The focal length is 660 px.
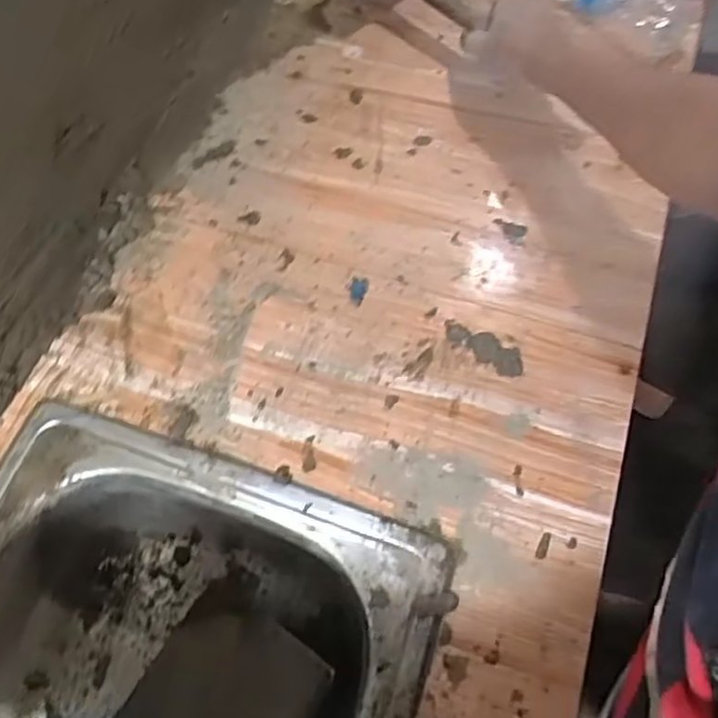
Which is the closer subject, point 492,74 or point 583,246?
point 583,246

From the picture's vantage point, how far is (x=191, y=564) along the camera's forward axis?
643 millimetres

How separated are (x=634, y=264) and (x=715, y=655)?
0.44m

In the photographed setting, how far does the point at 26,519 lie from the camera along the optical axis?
54.8cm

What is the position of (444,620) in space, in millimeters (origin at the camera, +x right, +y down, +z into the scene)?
(65, 200, 513)

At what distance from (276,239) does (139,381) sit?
193 millimetres

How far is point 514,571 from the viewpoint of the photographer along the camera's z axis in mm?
529

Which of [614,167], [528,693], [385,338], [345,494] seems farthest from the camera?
[614,167]

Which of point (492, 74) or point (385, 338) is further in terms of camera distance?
point (492, 74)

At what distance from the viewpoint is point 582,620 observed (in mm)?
511

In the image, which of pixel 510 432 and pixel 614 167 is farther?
pixel 614 167

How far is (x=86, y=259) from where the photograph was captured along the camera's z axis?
2.159 feet

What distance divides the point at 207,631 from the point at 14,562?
176mm

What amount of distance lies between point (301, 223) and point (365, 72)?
0.748 feet

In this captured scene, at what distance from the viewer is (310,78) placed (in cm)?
76.3

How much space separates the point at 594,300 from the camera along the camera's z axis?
2.074 ft

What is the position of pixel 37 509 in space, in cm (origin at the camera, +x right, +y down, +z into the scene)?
(-27.4, 12.9, 55.4)

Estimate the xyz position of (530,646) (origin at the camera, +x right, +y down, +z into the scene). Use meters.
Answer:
(0.127, 0.214, 0.505)

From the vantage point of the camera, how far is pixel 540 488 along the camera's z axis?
556 millimetres

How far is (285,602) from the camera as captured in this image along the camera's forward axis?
0.63 meters

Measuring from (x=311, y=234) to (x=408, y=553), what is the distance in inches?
12.65

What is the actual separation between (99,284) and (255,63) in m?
0.33

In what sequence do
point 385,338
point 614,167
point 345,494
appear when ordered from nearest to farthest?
point 345,494 → point 385,338 → point 614,167
